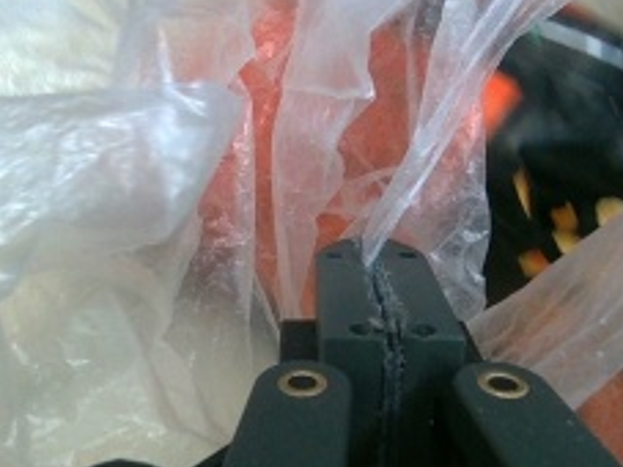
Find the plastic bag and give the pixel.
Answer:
(6, 196)

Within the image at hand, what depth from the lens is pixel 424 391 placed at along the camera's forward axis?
8.0cm

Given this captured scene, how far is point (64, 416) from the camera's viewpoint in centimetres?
16.3

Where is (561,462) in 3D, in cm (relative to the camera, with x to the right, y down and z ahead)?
(2.5, 2.3, 5.8)

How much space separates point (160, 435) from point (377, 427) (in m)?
0.098

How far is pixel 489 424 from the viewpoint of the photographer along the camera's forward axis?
6.5cm

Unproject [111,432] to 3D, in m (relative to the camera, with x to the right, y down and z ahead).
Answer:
(-0.055, 0.054, 0.161)

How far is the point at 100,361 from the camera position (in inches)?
6.68

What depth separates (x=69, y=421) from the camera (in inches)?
6.39

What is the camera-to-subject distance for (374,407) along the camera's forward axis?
0.263 feet

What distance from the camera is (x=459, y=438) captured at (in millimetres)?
69

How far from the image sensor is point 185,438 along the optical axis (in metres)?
0.159

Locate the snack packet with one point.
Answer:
(610, 155)
